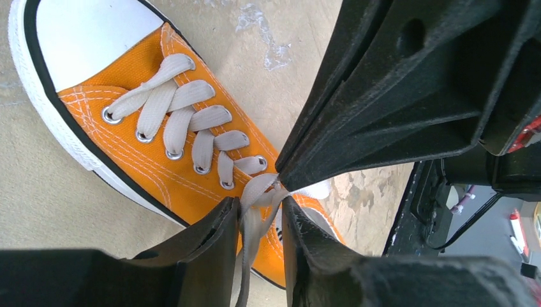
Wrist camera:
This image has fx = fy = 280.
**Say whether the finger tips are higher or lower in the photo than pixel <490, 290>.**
In the photo, the finger tips appear higher than pixel <490, 290>.

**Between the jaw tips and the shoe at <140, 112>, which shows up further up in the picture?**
In the picture, the shoe at <140, 112> appears further up.

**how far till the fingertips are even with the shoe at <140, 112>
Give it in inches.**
1.0 inches more.

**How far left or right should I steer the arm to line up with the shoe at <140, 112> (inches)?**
From here, 2.3 inches to the left.

